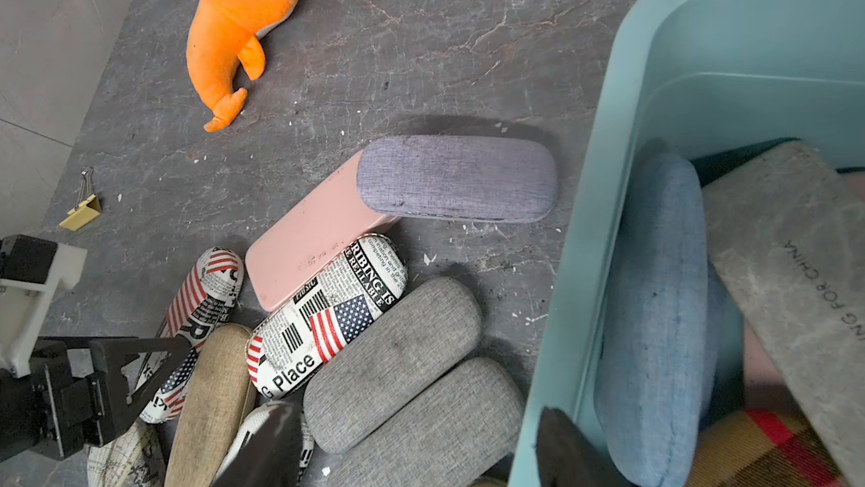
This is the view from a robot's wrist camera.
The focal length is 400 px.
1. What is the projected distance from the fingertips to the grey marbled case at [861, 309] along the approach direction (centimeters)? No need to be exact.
The approach-axis offset between the TCP and the grey marbled case at [861, 309] is 7 cm.
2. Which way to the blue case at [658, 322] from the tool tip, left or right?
For alignment with the blue case at [658, 322], the direction of travel is right.
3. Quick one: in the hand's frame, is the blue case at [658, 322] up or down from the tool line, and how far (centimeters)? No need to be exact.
The up/down offset of the blue case at [658, 322] from the tool axis, in the gripper's frame, is 4 cm down.
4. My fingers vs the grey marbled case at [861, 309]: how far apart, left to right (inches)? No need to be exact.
Measured sideways from the fingers, the position of the grey marbled case at [861, 309] is 7 in to the right.
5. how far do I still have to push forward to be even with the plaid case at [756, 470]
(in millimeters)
The gripper's remaining advance to be level with the plaid case at [756, 470] is 52 mm.
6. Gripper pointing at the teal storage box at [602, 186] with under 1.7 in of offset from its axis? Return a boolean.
False
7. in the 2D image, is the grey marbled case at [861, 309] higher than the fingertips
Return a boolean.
True.
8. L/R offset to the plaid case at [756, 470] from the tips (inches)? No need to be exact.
To line the gripper up with the plaid case at [756, 470], it needs to move 6 in to the right.
